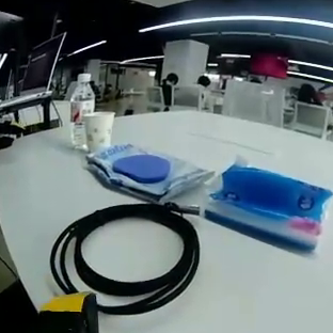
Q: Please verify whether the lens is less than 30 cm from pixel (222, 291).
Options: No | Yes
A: Yes
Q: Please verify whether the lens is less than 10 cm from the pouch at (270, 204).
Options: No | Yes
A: No
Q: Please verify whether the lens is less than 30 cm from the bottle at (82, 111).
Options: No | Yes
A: No
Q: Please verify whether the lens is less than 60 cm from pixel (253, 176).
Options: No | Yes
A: Yes
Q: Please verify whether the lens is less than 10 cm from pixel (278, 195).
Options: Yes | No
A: No
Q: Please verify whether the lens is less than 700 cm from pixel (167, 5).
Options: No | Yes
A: Yes
